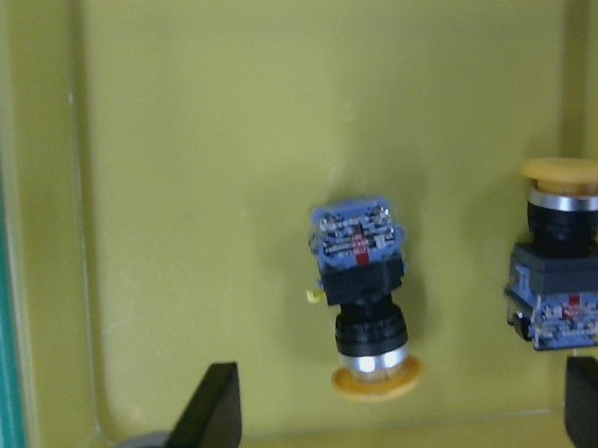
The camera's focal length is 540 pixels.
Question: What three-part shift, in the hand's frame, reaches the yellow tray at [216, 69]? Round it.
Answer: It needs 7 cm left, 9 cm up and 6 cm forward.

